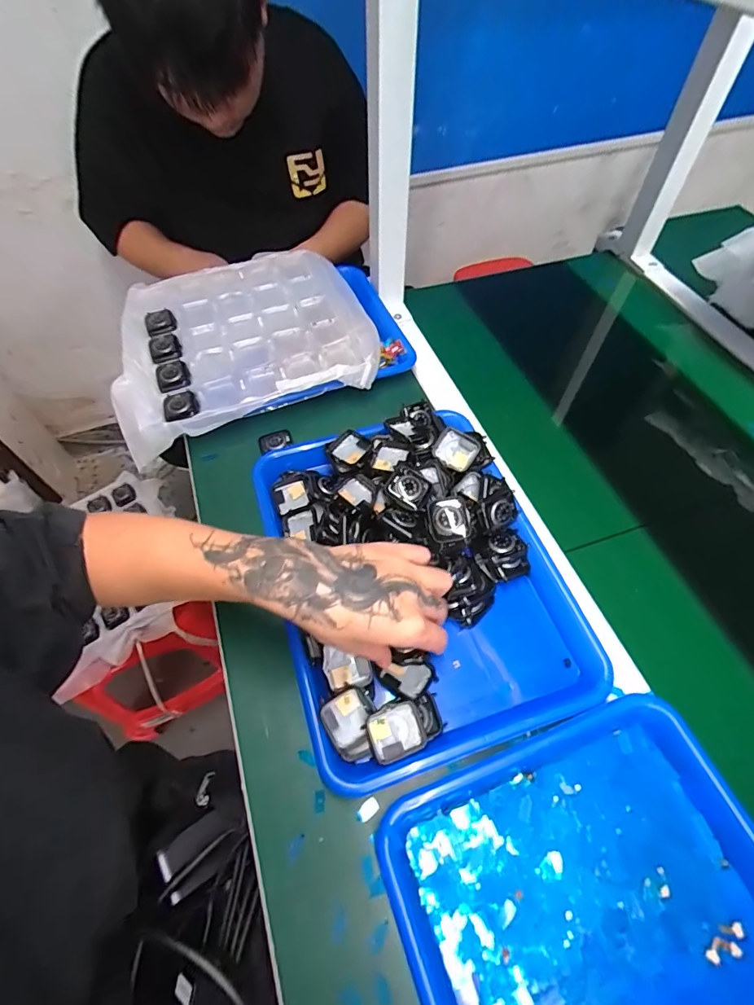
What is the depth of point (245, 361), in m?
0.575
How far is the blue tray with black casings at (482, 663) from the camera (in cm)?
43.0
